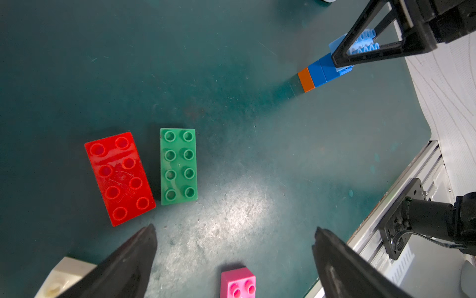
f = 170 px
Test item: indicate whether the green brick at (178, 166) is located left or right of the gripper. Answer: Left for the green brick at (178, 166).
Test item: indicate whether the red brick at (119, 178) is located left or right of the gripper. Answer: Left for the red brick at (119, 178).
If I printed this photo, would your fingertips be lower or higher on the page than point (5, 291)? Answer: The fingertips are higher in the photo.
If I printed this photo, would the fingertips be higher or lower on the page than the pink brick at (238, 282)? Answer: In the photo, the fingertips appear higher than the pink brick at (238, 282).
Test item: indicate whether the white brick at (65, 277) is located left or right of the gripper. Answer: Left for the white brick at (65, 277).
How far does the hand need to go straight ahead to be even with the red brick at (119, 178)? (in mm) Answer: 45 mm in the pointing direction.
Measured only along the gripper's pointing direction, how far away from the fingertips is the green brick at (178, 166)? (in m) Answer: About 0.064 m along the axis.
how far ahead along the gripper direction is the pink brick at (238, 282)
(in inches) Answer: Looks like 1.0 in.
